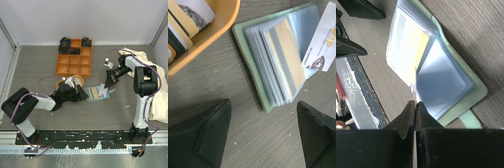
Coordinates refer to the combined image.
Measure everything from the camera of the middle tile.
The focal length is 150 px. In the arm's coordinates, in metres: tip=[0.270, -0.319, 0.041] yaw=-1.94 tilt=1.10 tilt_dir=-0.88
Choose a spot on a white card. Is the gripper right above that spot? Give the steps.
White card: pixel (324, 42)
Going straight down, the gripper lands at: (247, 101)
Gap right in the picture ~ 0.097 m
Gap up in the picture ~ 0.077 m
Picture right, in the arm's axes = (cos(yaw), sin(yaw)) = (cos(-1.94), sin(-1.94)) = (-0.361, -0.933)
Picture up, in the arm's axes = (-sin(yaw), cos(yaw)) = (0.933, -0.361)
Move = gap right * picture right + gap up * picture up = 0.097 * (-0.361, -0.933) + 0.077 * (0.933, -0.361) = (0.037, -0.118) m
Target = tip + move = (0.270, -0.319) + (0.037, -0.118) = (0.307, -0.437) m
Length of the move = sqrt(0.037**2 + (-0.118)**2) = 0.124 m
Lined up (within 0.02 m)? 0.124 >= 0.02, so no
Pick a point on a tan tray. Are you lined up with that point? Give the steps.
Tan tray: pixel (205, 38)
Going straight down, the gripper lands at: (247, 101)
Gap right in the picture ~ -0.062 m
Gap up in the picture ~ 0.047 m
Picture right, in the arm's axes = (cos(yaw), sin(yaw)) = (cos(-1.94), sin(-1.94)) = (-0.361, -0.933)
Picture up, in the arm's axes = (-sin(yaw), cos(yaw)) = (0.933, -0.361)
Move = gap right * picture right + gap up * picture up = -0.062 * (-0.361, -0.933) + 0.047 * (0.933, -0.361) = (0.066, 0.041) m
Target = tip + move = (0.270, -0.319) + (0.066, 0.041) = (0.336, -0.278) m
Length of the move = sqrt(0.066**2 + 0.041**2) = 0.078 m
Lined up (within 0.02 m)? 0.078 >= 0.02, so no
